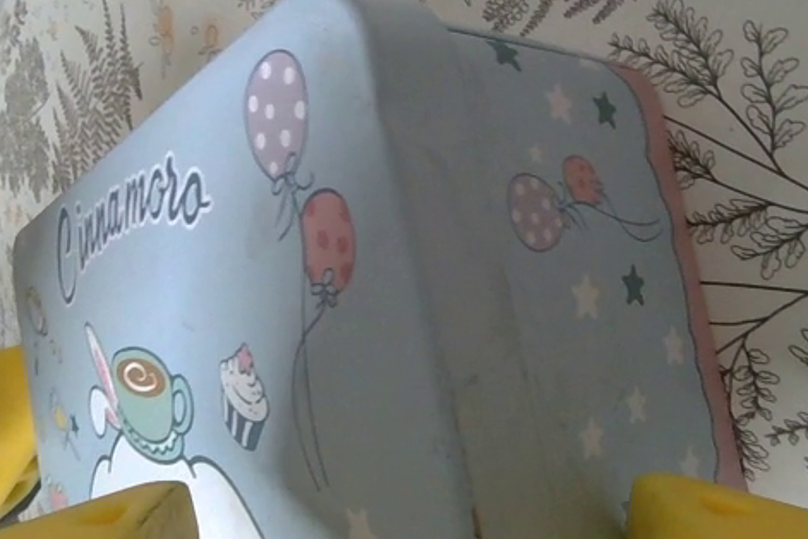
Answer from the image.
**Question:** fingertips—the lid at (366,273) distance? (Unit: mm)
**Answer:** Distance from the claw tips to the lid at (366,273) is estimated at 37 mm.

